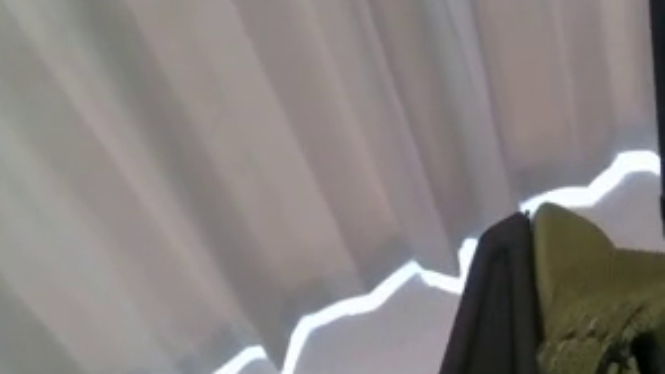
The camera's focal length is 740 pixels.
The image puts pixel (x=210, y=140) at a depth of 137 centimeters.
Along the camera's viewing axis, pixel (x=264, y=100) is 136 centimeters out.
The camera sees pixel (x=451, y=183) at a depth of 155 centimeters.
The z-distance from the camera to pixel (x=307, y=298) is 159 centimeters.
